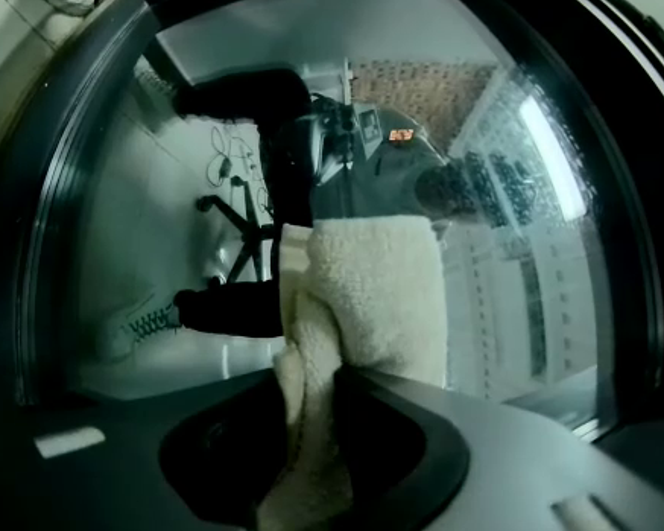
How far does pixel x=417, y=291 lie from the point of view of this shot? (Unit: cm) Approx. 10.8 cm.
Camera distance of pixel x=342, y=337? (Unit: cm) Approx. 10.6 cm.
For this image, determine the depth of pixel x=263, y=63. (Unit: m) Approx. 0.498 m.
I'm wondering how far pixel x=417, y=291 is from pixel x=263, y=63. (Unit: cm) Approx. 73.7 cm.
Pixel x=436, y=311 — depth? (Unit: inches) Approx. 4.3 in.
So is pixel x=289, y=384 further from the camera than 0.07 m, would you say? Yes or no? Yes.
